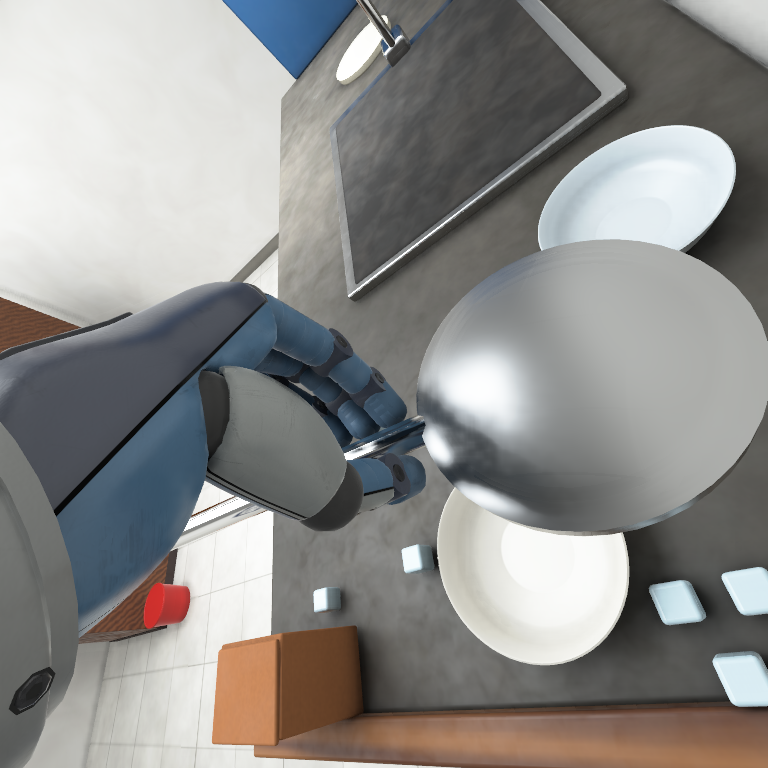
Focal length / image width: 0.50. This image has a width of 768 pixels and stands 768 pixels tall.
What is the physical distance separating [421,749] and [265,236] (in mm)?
3239

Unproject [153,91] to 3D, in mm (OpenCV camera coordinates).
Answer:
(-1287, -1633, 2244)

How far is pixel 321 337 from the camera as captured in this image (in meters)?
0.14

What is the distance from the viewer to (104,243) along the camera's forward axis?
2.98m

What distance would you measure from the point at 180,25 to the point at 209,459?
284.9cm

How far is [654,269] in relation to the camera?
12.0 cm

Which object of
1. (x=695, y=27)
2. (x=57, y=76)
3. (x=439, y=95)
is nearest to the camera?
(x=695, y=27)

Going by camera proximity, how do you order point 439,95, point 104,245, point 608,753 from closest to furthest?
point 608,753, point 439,95, point 104,245

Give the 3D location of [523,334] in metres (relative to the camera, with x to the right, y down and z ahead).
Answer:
(0.047, -0.017, 0.134)

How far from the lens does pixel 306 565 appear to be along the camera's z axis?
2.021 ft

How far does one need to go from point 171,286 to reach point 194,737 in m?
3.04

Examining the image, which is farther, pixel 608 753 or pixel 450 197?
pixel 450 197

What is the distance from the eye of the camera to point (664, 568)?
0.34m

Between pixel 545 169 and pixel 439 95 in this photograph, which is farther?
pixel 439 95

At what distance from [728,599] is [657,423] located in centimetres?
32.5

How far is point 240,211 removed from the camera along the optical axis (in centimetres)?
290.8

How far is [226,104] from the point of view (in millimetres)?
2341

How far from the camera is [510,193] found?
1.979ft

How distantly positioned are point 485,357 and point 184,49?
2.85 metres

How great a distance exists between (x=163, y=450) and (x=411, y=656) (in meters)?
0.50

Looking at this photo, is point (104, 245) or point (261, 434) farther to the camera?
point (104, 245)

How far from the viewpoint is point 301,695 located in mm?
424

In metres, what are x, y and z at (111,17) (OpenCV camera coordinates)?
(-1.337, -1.798, 1.972)
